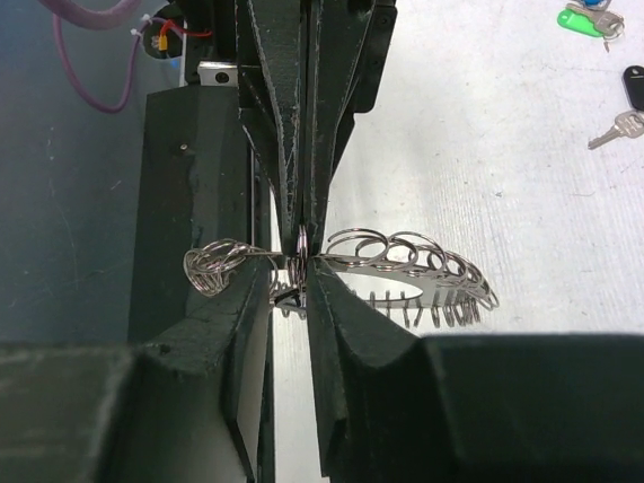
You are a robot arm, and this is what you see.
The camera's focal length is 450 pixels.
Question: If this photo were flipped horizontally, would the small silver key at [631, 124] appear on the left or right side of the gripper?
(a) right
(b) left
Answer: (b)

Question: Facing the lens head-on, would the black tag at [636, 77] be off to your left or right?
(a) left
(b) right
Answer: (a)

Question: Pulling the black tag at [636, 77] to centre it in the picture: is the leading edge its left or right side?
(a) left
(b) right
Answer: (a)

